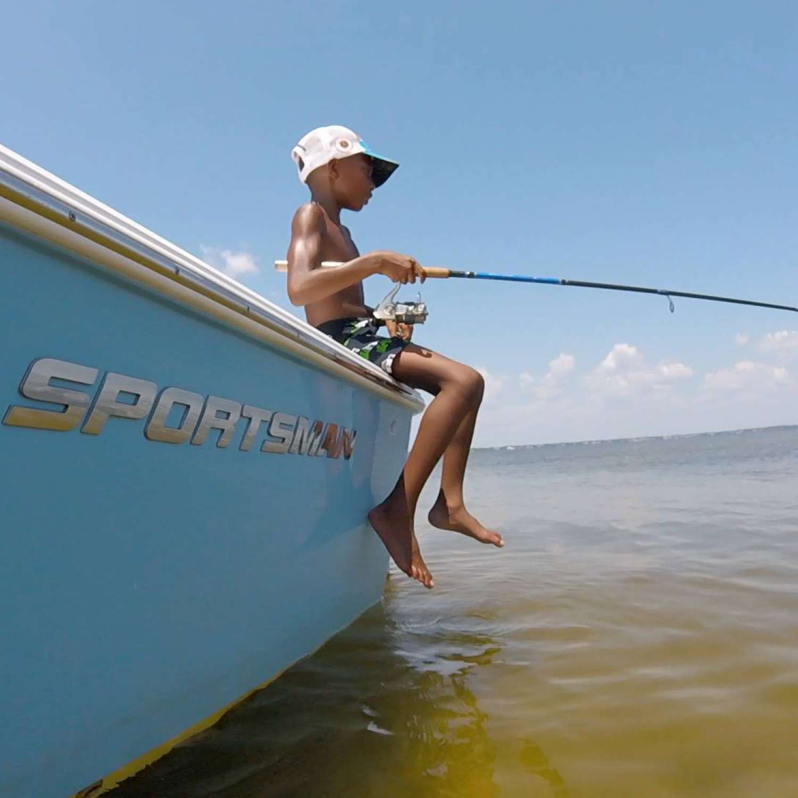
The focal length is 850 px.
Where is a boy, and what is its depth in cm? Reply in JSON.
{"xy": [397, 355], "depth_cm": 197.6}
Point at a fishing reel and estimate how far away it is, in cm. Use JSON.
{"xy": [400, 309], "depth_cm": 196.6}
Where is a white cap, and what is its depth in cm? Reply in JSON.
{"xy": [339, 149], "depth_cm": 202.3}
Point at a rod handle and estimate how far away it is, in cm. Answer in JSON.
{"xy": [332, 263], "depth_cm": 188.7}
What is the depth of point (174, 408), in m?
1.26
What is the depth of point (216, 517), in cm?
136.4
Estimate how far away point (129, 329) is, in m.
1.19
